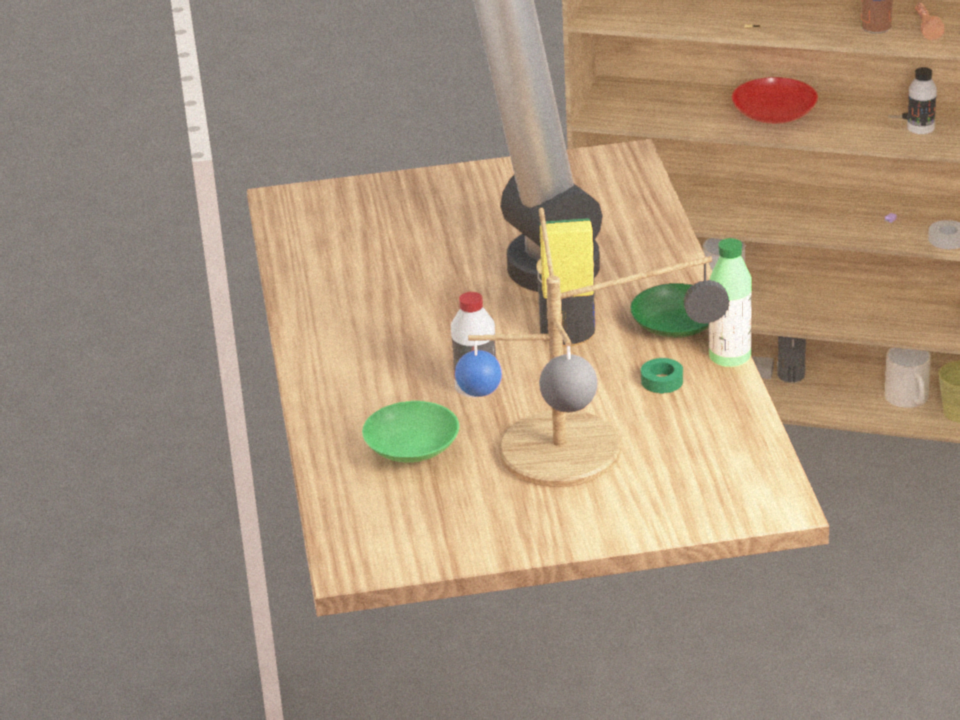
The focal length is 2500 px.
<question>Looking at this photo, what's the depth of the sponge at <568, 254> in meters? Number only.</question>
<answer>3.06</answer>
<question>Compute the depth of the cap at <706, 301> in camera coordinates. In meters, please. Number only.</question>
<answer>2.99</answer>
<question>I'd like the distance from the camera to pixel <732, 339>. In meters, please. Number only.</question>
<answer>3.22</answer>
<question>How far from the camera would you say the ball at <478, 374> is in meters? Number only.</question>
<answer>3.01</answer>
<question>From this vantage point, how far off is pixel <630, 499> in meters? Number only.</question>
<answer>3.02</answer>
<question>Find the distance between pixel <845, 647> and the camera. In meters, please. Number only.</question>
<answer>4.18</answer>
